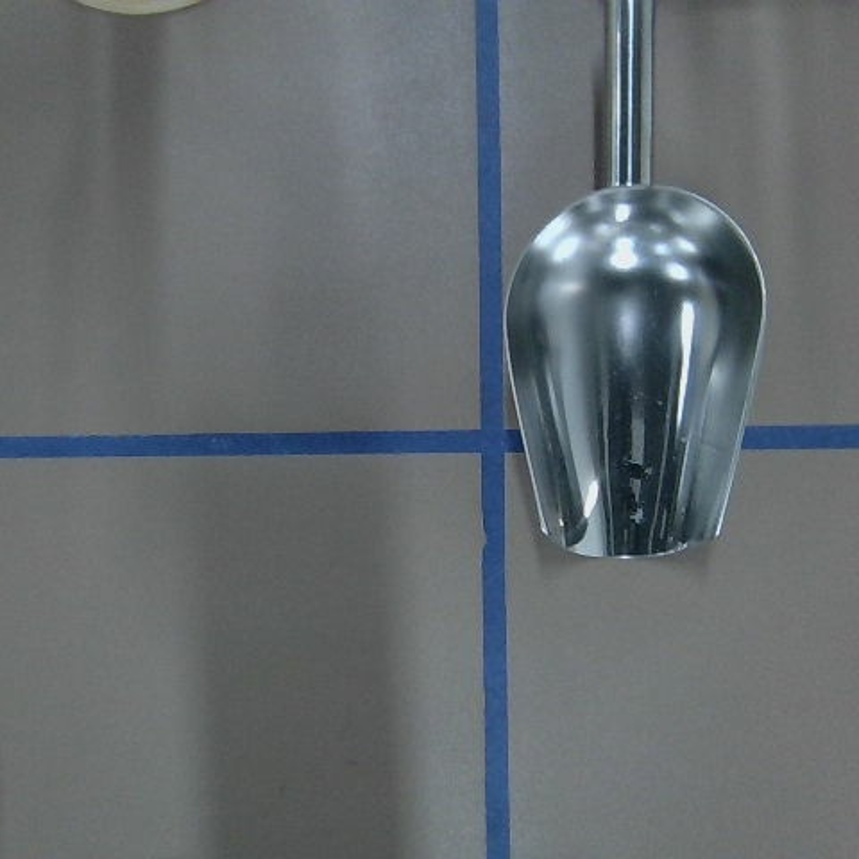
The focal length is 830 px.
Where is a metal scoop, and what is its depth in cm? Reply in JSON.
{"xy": [636, 299], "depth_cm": 31.1}
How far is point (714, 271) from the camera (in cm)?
30.7
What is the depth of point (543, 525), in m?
0.34
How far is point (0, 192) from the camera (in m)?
0.39
